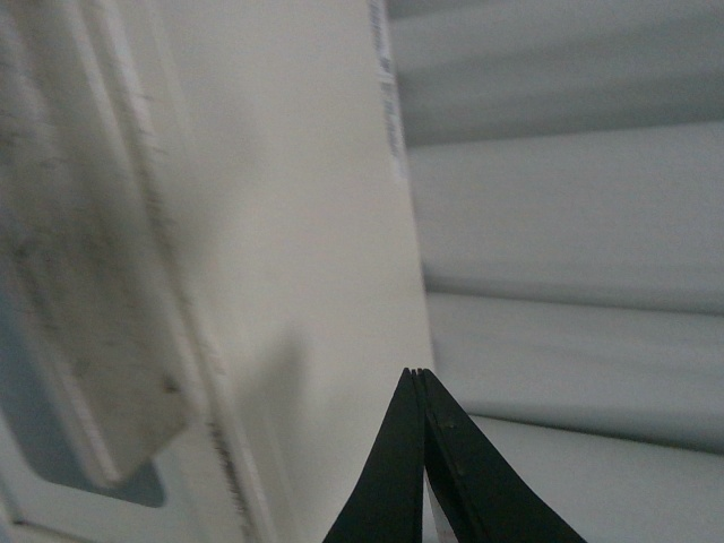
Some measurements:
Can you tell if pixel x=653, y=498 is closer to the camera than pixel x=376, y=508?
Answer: No
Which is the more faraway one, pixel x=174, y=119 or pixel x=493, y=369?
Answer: Pixel x=493, y=369
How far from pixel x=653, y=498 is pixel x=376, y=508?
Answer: 309mm
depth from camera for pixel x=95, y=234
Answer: 111mm
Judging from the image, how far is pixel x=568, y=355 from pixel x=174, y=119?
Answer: 267mm
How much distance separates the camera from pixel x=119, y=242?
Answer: 115mm
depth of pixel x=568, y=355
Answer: 288mm
